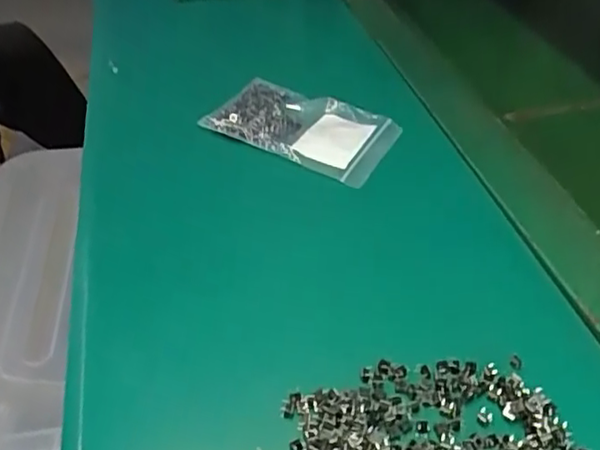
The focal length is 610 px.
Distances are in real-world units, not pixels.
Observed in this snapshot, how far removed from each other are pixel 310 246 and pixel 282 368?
18.6cm

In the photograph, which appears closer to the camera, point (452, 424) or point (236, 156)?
point (452, 424)

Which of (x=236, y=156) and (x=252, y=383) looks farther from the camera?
(x=252, y=383)

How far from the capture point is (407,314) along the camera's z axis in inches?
24.12

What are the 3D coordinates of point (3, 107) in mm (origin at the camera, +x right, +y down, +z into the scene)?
(-714, -282, 1477)

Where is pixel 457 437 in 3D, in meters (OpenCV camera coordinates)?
(0.079, 0.107, 0.305)

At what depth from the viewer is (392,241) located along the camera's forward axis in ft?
1.774

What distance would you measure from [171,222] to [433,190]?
31.8 cm

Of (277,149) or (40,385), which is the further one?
(40,385)

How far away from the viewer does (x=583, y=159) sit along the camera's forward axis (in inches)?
39.39

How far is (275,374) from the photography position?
70.0 cm

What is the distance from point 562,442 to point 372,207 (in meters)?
0.244

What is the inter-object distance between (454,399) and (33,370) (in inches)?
24.13

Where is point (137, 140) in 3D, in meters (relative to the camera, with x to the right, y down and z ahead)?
(-0.173, -0.090, 0.653)

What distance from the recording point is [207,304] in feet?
2.307

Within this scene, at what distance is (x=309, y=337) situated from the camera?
0.671 metres

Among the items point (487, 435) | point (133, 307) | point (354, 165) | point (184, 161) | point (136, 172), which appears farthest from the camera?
point (133, 307)

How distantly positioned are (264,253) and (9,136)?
119.0cm

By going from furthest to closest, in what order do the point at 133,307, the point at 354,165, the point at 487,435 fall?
the point at 133,307 > the point at 354,165 > the point at 487,435

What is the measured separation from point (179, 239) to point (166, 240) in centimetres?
2.1

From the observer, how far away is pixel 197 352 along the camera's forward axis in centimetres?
73.2

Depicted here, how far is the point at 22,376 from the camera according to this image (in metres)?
0.756

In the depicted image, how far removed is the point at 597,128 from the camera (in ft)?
3.051
